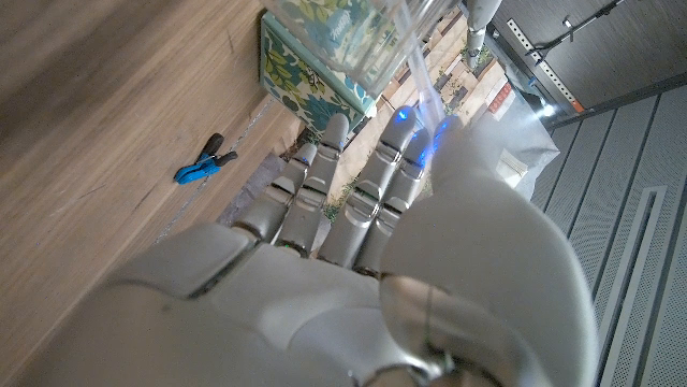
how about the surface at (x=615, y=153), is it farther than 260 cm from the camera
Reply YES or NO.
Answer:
NO.
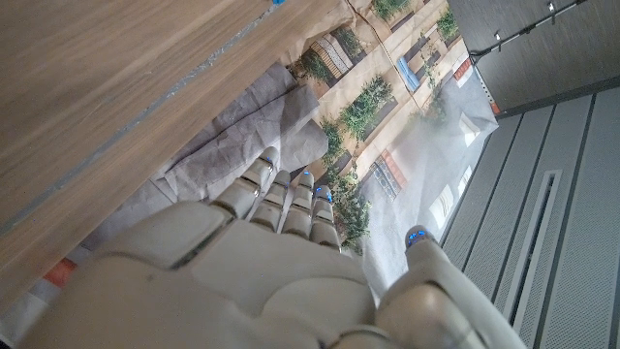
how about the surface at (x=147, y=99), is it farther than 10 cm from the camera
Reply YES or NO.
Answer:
YES.
